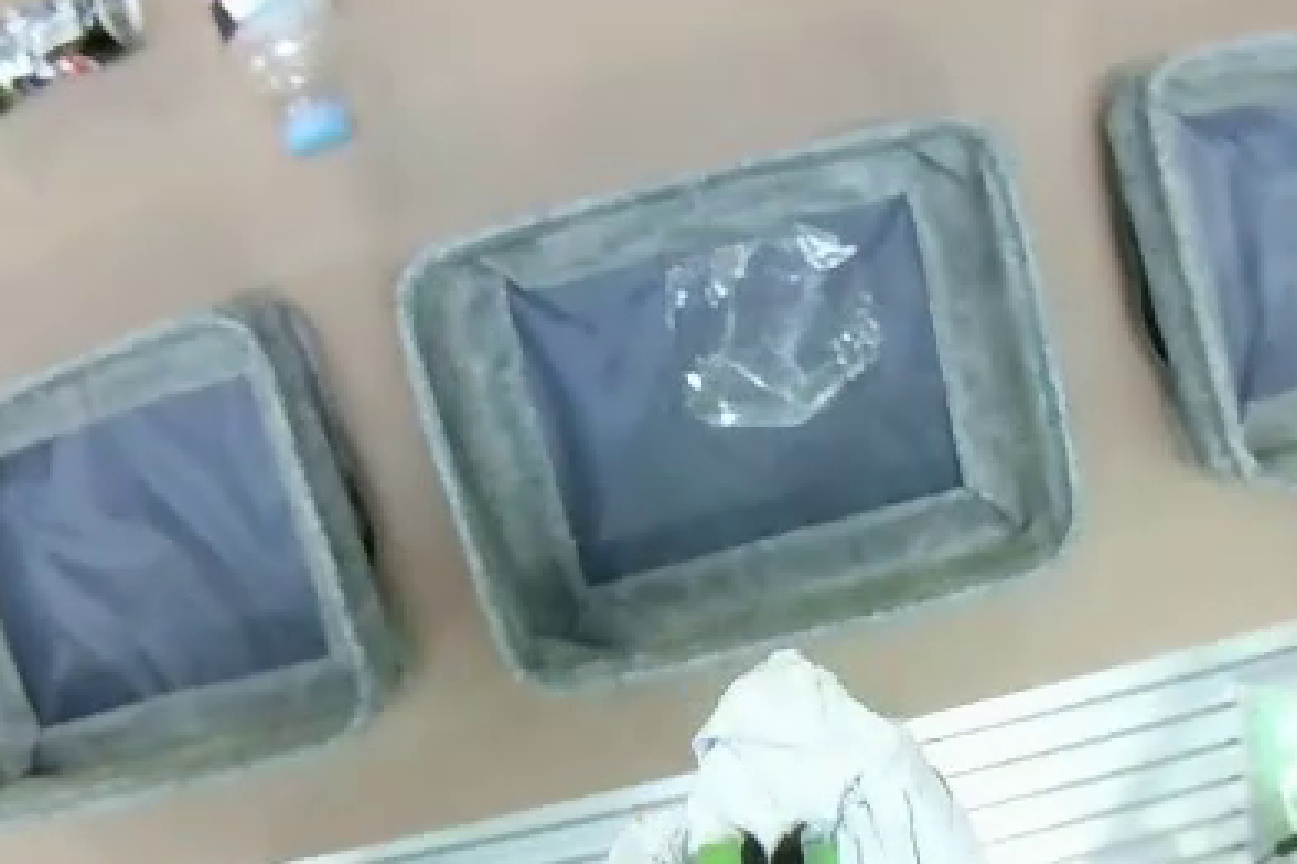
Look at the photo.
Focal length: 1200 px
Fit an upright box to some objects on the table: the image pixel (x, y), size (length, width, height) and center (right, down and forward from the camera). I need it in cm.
1. gray fabric basket: [613, 534], [28.9, 22.8, 6.4], [4.9, -1.4, 58.4] cm

